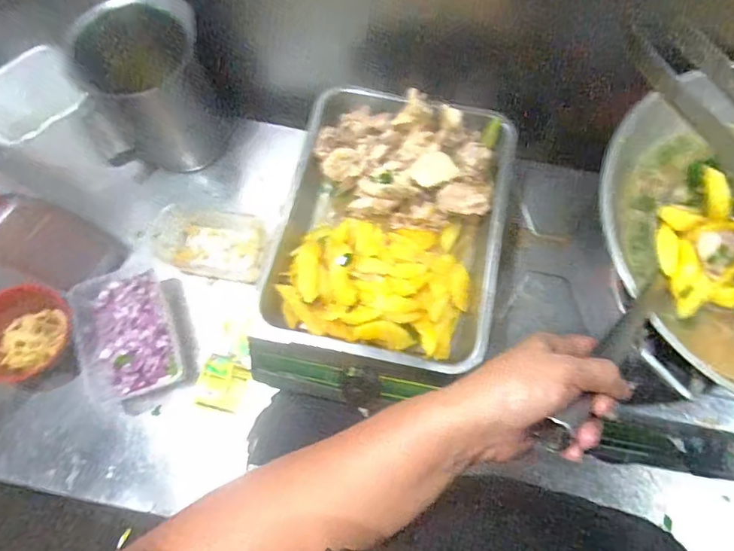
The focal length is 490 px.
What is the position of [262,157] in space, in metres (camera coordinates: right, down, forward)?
(-0.168, -0.193, 0.820)

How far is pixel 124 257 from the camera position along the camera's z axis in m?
0.789

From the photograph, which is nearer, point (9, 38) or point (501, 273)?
point (501, 273)

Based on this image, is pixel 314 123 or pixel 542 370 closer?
pixel 542 370

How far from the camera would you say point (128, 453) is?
0.676 m

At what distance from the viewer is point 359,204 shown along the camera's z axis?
0.609 m

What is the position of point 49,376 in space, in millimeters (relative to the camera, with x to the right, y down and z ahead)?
(-443, 142, 724)

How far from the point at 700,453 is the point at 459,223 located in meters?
0.400

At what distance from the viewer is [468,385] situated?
0.321 m

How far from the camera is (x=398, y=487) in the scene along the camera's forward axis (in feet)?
1.035

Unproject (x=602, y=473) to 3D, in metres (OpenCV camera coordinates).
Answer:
(0.314, 0.262, 0.631)

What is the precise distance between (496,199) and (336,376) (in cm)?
29.3

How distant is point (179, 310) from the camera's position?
0.763 metres

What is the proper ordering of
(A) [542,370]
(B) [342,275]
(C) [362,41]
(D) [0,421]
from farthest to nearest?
1. (C) [362,41]
2. (D) [0,421]
3. (B) [342,275]
4. (A) [542,370]

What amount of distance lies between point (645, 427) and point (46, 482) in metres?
0.752

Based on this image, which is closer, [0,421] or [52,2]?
[0,421]

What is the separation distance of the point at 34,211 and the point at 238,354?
0.301m

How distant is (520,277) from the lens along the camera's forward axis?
623 millimetres

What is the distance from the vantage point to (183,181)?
2.719 ft

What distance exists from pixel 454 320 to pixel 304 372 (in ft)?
0.674

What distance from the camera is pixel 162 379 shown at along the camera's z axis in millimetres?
667

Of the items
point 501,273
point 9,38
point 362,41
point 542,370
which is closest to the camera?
point 542,370

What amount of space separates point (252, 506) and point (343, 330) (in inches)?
9.47
